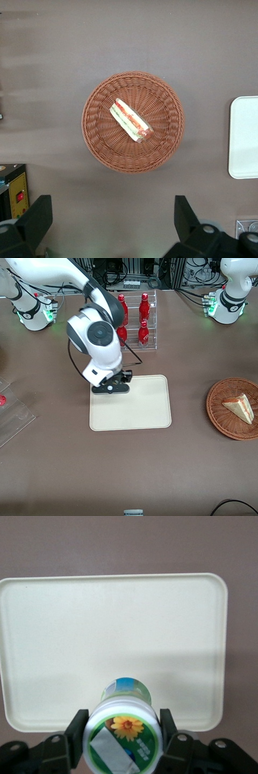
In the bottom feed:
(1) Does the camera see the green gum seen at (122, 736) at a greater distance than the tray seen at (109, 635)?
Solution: no
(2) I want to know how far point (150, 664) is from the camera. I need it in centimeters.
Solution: approximately 35.6 centimeters
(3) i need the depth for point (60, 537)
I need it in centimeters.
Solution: approximately 33.9 centimeters
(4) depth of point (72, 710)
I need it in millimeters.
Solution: approximately 378 millimeters
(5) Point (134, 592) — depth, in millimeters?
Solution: approximately 341 millimeters
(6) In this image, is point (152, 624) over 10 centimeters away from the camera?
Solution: yes
